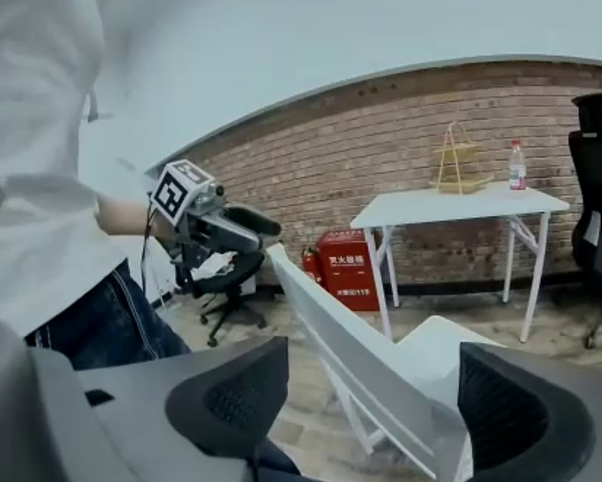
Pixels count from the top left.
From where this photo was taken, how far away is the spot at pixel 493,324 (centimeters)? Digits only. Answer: 88.3
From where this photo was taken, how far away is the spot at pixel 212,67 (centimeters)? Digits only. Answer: 140.3
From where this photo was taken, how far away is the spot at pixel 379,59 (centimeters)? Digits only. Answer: 89.5
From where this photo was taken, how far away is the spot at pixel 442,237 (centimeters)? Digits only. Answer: 117.2
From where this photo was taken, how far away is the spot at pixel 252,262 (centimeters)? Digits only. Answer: 169.1
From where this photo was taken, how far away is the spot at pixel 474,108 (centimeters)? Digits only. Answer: 82.8
